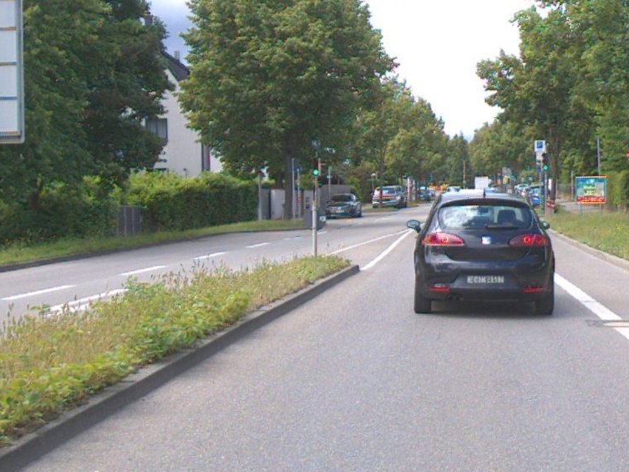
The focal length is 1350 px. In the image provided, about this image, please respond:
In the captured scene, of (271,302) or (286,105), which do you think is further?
(286,105)

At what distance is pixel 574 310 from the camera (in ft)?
56.3

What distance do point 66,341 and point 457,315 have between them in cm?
763

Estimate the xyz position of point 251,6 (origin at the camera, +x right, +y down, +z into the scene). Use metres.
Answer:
(-2.67, -9.32, 57.80)

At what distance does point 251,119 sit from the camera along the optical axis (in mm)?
59632

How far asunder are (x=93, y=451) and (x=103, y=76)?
35.9m

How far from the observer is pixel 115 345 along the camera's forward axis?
35.0ft

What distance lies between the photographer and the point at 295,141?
60.7m

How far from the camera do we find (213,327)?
12.3 m

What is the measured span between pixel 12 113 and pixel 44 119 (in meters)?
3.57

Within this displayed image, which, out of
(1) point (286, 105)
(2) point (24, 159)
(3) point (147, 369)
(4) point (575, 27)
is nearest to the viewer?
(3) point (147, 369)

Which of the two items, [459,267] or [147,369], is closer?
[147,369]

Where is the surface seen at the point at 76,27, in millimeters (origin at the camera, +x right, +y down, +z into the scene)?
(-6921, -5827, 40620)

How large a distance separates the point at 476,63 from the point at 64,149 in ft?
122

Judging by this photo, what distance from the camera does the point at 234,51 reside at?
58.4 m

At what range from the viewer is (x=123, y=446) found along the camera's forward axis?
8322 mm

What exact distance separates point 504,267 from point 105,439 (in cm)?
767

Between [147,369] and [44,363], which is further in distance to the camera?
[147,369]

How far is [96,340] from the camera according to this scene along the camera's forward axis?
419 inches

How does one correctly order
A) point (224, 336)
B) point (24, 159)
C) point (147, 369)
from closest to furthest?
point (147, 369) → point (224, 336) → point (24, 159)

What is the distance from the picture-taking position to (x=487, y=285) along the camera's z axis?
15162 mm

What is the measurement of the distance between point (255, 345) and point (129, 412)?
3876 millimetres

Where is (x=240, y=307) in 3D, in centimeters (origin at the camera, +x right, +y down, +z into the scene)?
(-72, 67, 1358)
